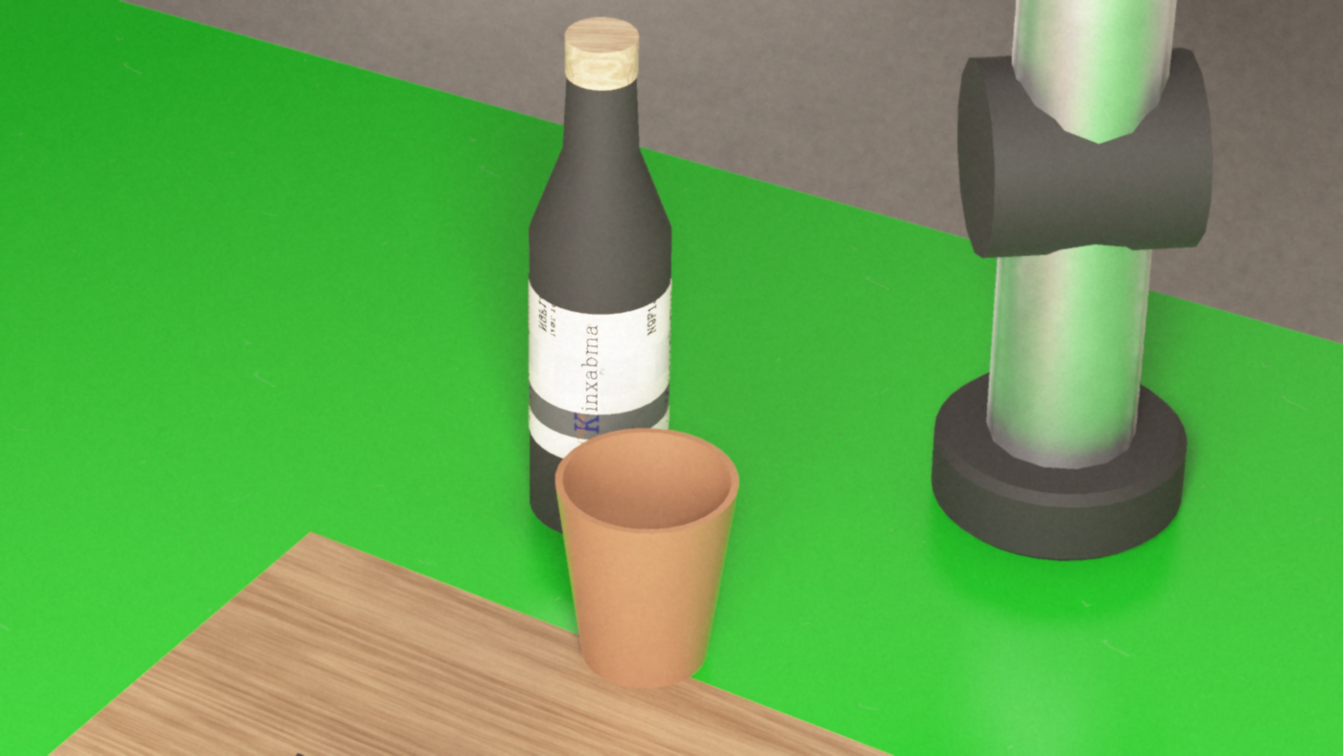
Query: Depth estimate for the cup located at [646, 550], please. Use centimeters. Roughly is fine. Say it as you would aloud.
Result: One hundred seventy-five centimetres
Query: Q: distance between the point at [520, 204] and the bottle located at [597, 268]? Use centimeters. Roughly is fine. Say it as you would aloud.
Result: Thirty-one centimetres
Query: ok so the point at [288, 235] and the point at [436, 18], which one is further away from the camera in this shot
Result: The point at [436, 18]
